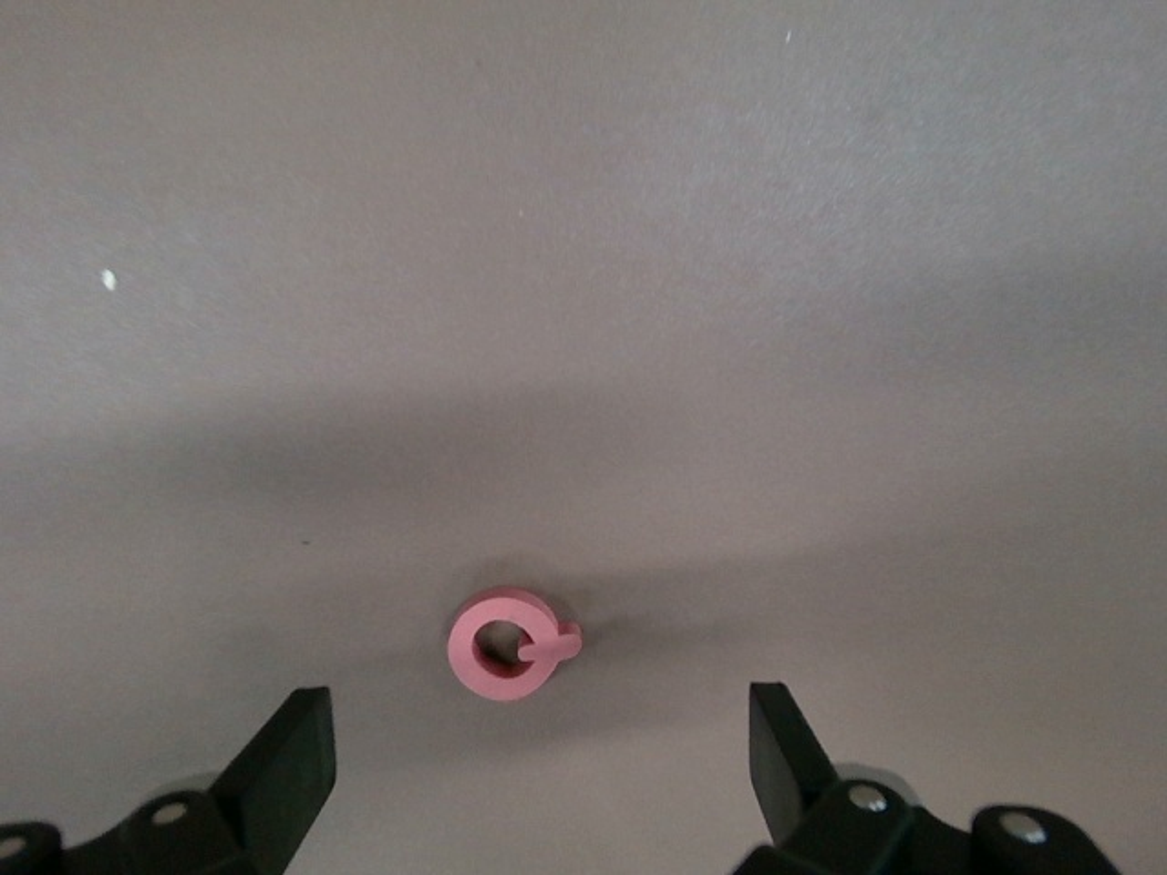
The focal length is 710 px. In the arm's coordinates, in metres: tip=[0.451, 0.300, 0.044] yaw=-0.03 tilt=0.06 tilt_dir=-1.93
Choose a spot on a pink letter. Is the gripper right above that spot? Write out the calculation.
Pink letter: at (504, 648)
Spot straight below the gripper: (551, 622)
Offset right in the picture ≈ -0.015 m
Offset up in the picture ≈ -0.011 m
Picture right, in the arm's axes = (cos(yaw), sin(yaw)) = (cos(-0.03), sin(-0.03)) = (1.000, -0.030)
Picture up, in the arm's axes = (-sin(yaw), cos(yaw)) = (0.030, 1.000)
Move = offset right × picture right + offset up × picture up = -0.015 × (1.000, -0.030) + (-0.011) × (0.030, 1.000) = (-0.015, -0.011) m
Goal = tip + move = (0.451, 0.300) + (-0.015, -0.011) = (0.436, 0.289) m
Length of the move = √((-0.015)² + (-0.011)²) = 0.019 m
Lined up (within 0.02 m)? 0.019 < 0.02, so yes
